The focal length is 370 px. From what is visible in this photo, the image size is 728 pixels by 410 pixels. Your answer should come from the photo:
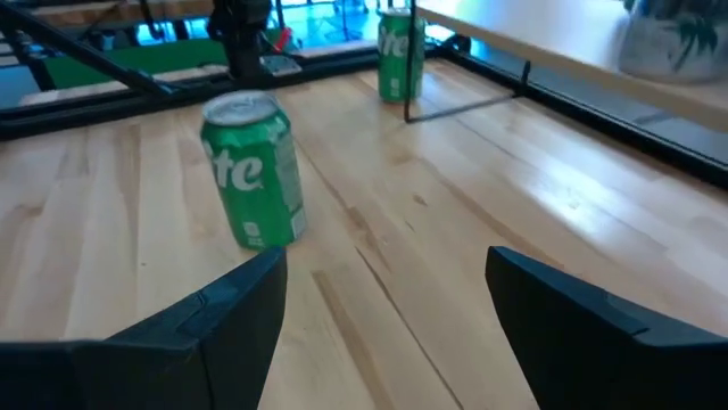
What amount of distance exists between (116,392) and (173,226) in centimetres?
34.3

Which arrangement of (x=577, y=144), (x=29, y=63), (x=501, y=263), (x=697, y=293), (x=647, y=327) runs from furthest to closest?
1. (x=29, y=63)
2. (x=577, y=144)
3. (x=697, y=293)
4. (x=501, y=263)
5. (x=647, y=327)

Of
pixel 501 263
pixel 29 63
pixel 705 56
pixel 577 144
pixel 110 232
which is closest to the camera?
pixel 501 263

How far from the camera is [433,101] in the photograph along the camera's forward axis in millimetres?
554

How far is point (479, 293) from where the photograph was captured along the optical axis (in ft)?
0.914

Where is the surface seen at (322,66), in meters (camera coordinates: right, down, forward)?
(-0.069, -0.234, 0.633)

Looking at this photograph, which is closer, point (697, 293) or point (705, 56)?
point (705, 56)

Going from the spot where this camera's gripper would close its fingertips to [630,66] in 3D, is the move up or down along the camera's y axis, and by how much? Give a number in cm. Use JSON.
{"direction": "up", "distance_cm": 10.3}

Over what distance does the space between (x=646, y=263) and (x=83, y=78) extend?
5.376 feet

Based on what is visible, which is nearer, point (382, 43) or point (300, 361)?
point (300, 361)

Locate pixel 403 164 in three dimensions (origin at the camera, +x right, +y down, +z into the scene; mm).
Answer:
(46, -44, 421)

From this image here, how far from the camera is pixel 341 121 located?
0.513m

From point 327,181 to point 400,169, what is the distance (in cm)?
8.3

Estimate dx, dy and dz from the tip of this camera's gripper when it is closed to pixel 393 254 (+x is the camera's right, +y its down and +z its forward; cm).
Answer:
(1.5, 2.4, 20.4)

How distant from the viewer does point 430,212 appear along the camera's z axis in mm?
354

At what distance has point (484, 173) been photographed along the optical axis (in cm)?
40.1

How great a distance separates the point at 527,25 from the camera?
32.7 cm

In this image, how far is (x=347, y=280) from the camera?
0.958 ft

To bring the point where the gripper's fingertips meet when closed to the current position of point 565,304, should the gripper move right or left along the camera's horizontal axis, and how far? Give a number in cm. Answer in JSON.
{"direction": "right", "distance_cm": 3.0}

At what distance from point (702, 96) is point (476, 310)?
18.4 centimetres

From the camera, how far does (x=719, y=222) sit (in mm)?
331

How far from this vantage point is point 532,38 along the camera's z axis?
0.977ft

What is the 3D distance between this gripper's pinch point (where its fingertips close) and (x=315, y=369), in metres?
0.160

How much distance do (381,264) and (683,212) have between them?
0.291 metres

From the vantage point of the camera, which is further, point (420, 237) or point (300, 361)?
point (420, 237)

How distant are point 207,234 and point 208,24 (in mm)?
381

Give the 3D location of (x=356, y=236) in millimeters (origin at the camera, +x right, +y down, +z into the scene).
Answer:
(-5, 29, 332)
